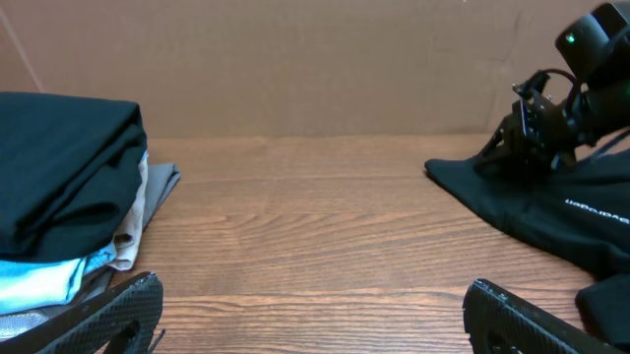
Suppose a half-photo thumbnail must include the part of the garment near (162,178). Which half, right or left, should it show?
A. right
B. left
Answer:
B.
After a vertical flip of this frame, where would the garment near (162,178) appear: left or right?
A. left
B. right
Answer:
A.
